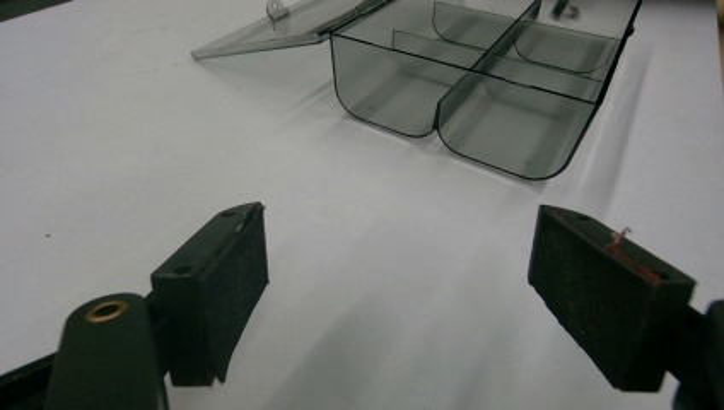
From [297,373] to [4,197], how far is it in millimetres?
158

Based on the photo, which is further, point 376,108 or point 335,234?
point 376,108

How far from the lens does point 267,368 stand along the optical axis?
0.113m

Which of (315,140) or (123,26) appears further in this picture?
(123,26)

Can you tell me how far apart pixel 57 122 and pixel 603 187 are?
0.925 feet

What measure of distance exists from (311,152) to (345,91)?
0.038 m

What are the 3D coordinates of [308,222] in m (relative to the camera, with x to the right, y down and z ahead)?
(-0.022, 0.007, 0.153)

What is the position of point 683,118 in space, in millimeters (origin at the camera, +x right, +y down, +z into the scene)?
(178, -48, 204)

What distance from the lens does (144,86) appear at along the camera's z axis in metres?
0.228

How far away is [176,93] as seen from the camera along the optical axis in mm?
222

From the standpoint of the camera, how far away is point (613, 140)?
0.623ft

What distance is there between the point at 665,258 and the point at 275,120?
0.613 feet

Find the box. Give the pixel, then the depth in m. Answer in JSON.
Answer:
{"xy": [478, 94], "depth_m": 0.155}

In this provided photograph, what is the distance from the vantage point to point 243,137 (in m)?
0.192

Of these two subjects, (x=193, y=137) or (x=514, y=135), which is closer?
(x=514, y=135)

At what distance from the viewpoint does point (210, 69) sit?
242mm

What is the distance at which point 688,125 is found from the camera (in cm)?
19.9

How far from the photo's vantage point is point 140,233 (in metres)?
0.149
